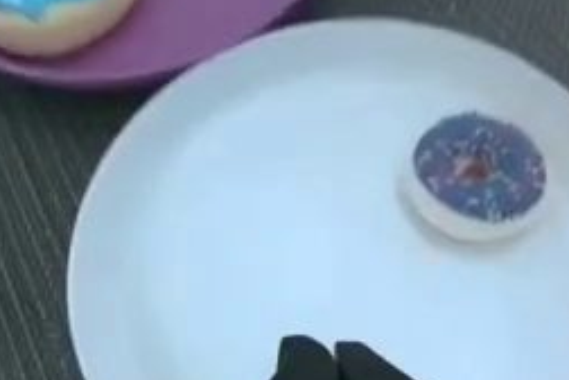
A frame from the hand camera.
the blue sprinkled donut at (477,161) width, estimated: 1.8 inches
